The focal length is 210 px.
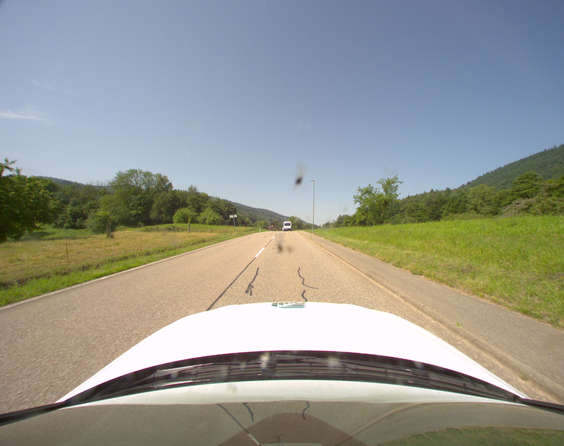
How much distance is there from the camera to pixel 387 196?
999 inches

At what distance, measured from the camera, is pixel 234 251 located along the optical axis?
11.6 metres

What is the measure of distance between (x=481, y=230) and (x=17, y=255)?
695 inches

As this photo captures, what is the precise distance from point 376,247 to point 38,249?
16.2 metres

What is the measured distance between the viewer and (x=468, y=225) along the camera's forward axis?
877 cm

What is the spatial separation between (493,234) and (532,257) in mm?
2525

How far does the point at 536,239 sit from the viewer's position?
508cm

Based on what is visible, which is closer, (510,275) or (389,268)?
(510,275)

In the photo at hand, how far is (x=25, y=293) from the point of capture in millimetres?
4610

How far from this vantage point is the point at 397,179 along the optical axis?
27.3 m

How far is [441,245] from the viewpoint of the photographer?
7.26m

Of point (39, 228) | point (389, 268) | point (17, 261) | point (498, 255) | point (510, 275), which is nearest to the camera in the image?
point (510, 275)

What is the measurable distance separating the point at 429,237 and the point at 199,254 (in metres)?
10.6

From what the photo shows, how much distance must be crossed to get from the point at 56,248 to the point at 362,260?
15185mm

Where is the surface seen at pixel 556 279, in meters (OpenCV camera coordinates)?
(4.73, 1.00, 3.69)

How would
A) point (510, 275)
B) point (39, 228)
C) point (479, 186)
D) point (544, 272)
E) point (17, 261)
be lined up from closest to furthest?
point (544, 272) < point (510, 275) < point (17, 261) < point (39, 228) < point (479, 186)

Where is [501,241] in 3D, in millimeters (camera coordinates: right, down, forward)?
(5915, 537, 5800)

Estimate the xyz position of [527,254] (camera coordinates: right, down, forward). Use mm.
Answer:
(5367, 716, 4680)

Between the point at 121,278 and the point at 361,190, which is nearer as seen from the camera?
the point at 121,278

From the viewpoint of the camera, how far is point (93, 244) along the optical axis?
12256 mm

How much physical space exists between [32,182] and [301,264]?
25.8 meters

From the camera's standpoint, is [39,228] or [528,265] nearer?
[528,265]

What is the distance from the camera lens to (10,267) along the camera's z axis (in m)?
6.76
